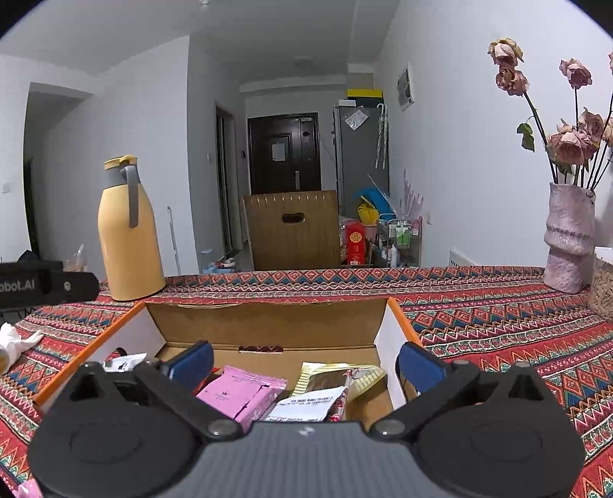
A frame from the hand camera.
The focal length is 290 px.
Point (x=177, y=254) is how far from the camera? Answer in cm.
275.9 centimeters.
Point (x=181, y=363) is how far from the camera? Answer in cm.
10.1 centimeters.
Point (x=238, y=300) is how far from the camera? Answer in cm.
52.6 centimeters.
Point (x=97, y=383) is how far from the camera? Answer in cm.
6.6 centimeters.
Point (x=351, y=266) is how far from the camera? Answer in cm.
184.7 centimeters.
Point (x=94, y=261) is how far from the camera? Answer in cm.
281.8 centimeters.
